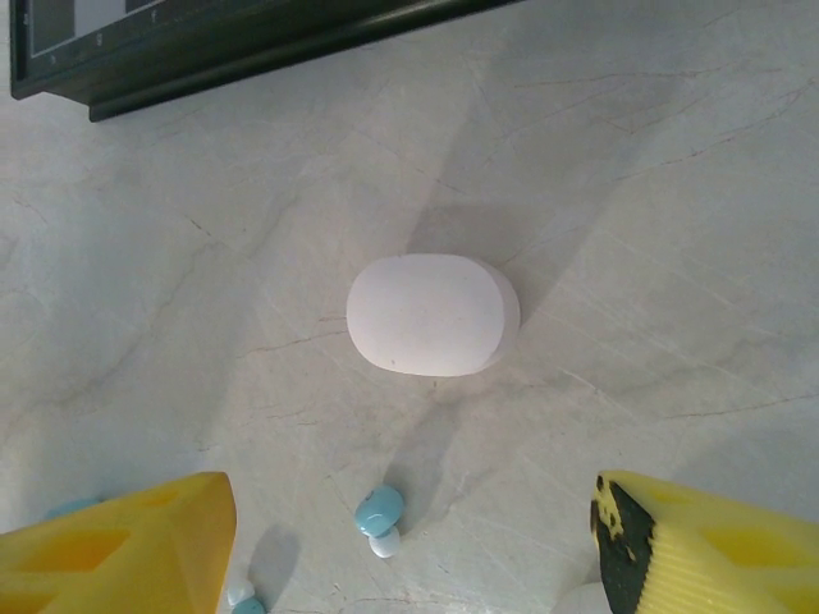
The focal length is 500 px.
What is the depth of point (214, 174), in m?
0.25
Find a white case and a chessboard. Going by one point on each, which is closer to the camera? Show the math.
White case: at (429, 316), depth ≈ 16.3 cm
Chessboard: at (257, 44), depth ≈ 21.3 cm
Depths: 16.3 < 21.3
Closer to the camera: white case
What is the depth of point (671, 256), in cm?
15.2
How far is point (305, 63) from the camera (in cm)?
22.0
